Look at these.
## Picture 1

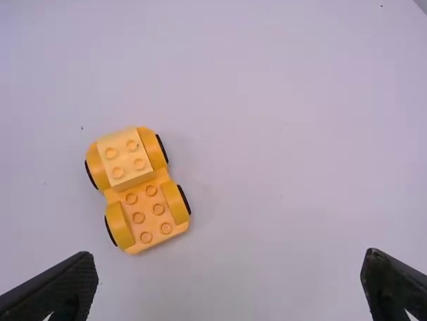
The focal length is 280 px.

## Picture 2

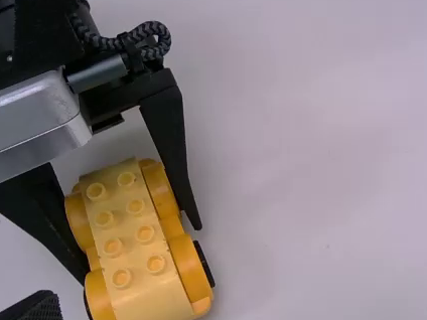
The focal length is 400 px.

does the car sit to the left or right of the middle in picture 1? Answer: left
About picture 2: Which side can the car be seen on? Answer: left
